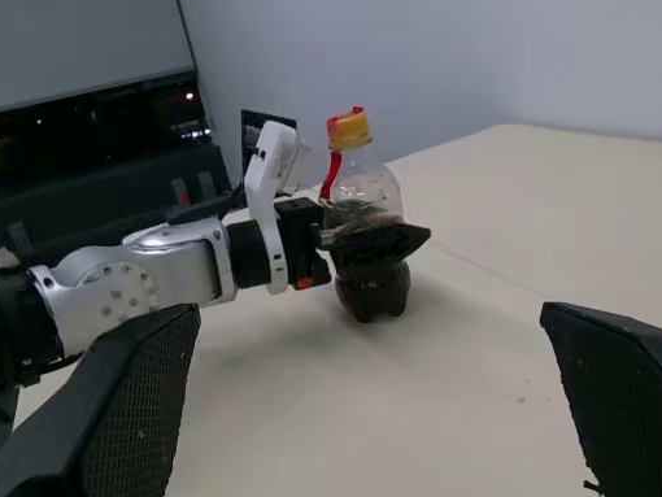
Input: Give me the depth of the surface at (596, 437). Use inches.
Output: Roughly 3.3 in
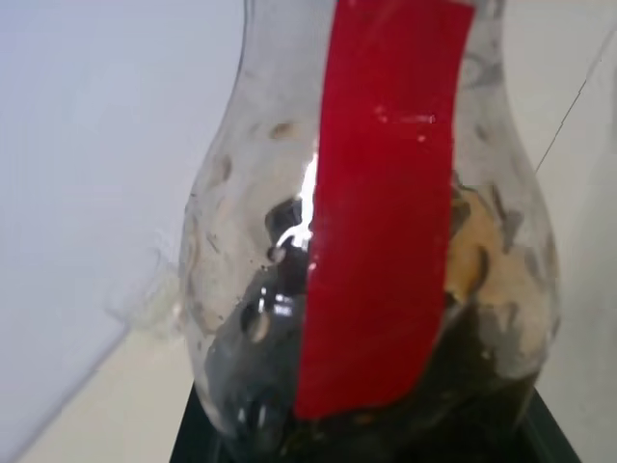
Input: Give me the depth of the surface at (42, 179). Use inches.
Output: Roughly 18.6 in
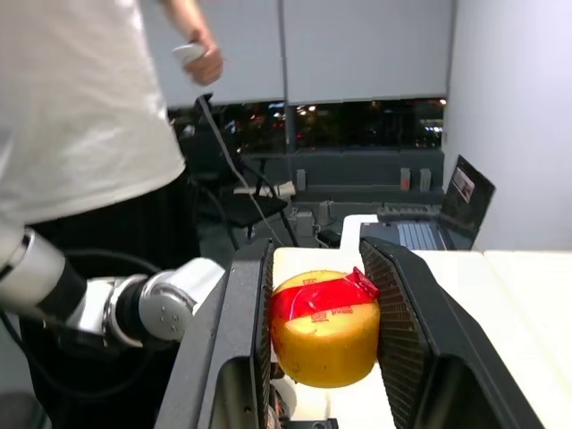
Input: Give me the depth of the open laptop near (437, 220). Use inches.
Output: Roughly 41.8 in
